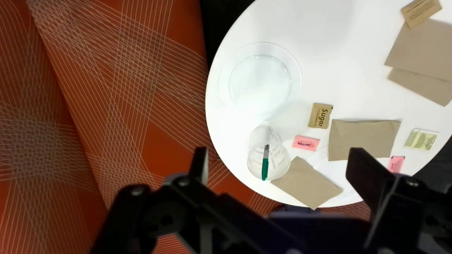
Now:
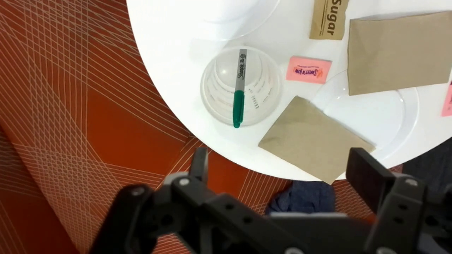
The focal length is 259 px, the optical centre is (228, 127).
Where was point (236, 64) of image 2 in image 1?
[263, 137]
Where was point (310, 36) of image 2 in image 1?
[308, 125]
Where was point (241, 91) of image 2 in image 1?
[267, 158]
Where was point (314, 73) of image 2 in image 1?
[309, 145]
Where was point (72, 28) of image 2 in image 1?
[146, 81]
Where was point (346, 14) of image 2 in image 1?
[330, 116]
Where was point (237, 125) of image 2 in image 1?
[263, 179]
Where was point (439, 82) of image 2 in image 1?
[384, 156]
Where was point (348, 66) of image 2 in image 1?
[329, 144]
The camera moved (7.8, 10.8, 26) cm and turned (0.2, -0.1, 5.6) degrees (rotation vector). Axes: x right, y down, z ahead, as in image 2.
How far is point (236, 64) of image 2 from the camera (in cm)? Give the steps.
Match in image 1: (263, 137)
Lens distortion: small
Corrected for the turn = (263, 137) rotated by (-0.2, 0.1, -5.6) degrees = (264, 134)
Disparity in y = 134 - 64 = 70 px
Pixels from centre = 134 - 127 = 7 px
Depth = (focal length * move down - pixels from centre * move ahead) / disparity = (259 * 10.8 - 7 * 26) / 70 = (2797.2 - 182) / 70 = 2615.2 / 70 = 37.4 cm
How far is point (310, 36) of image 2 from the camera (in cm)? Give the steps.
Match in image 1: (308, 125)
Lens distortion: small
Corrected for the turn = (308, 125) rotated by (-0.2, 0.1, -5.6) degrees = (308, 118)
Disparity in y = 118 - 36 = 82 px
Pixels from centre = 118 - 127 = -9 px
Depth = (focal length * move down - pixels from centre * move ahead) / disparity = (259 * 10.8 - (-9) * 26) / 82 = (2797.2 - (-234)) / 82 = 3031.2 / 82 = 37.0 cm
